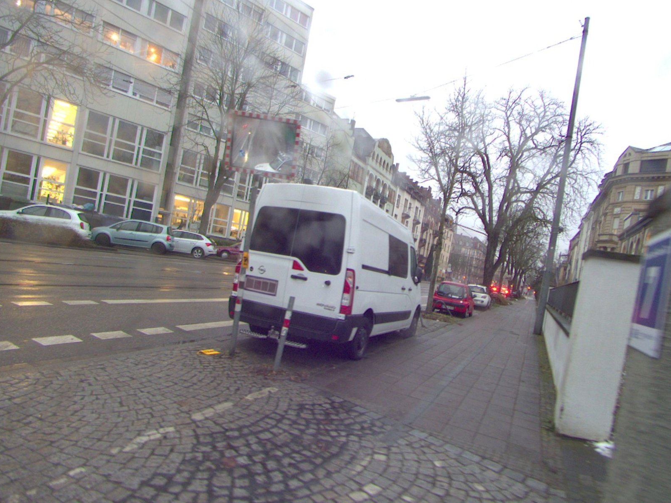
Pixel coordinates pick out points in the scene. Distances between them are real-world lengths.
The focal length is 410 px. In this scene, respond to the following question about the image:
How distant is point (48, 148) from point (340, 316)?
95.7ft

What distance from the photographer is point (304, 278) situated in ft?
19.1

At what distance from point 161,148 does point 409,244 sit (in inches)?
1100

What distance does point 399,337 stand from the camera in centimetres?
970

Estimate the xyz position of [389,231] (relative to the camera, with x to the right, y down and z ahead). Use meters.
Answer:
(0.96, -0.33, 7.24)

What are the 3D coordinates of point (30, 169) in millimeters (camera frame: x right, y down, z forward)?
(-22032, -5658, 30807)

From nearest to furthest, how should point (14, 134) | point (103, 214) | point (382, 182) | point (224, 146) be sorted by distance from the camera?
point (224, 146), point (14, 134), point (103, 214), point (382, 182)

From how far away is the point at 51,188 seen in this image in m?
27.7

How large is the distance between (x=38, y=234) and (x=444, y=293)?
16.4 m

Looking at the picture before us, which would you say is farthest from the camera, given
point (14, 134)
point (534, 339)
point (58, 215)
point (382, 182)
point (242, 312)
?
point (382, 182)

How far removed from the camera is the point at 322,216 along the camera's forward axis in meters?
5.79

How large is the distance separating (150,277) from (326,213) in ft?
25.4

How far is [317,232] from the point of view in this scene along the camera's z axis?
5823mm

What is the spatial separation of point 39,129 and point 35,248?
54.3 ft

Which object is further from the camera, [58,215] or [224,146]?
[58,215]

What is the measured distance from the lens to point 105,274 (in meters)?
10.8

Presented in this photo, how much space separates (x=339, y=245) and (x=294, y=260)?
72 cm

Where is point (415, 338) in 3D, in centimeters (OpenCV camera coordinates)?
(187, 194, 951)

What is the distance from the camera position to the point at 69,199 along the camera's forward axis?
92.1 feet

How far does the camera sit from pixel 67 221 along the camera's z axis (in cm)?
1839

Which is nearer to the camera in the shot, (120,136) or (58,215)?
(58,215)

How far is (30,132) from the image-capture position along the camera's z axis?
88.1 ft

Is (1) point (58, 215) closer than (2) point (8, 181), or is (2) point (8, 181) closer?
(1) point (58, 215)
